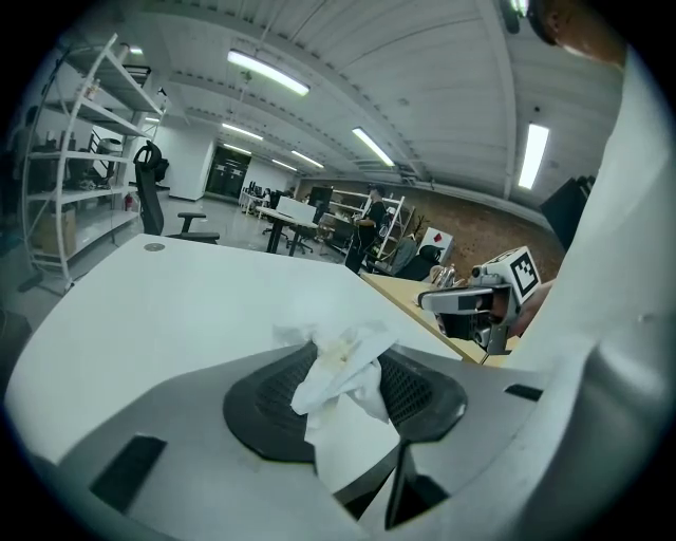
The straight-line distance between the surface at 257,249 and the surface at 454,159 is 4.05 m.
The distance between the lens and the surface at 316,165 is 4.97 m.
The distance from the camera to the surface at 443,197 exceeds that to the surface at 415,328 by 2.88 m.
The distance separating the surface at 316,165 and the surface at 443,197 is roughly 4.20 m.
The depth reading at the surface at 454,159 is 2.28 m.
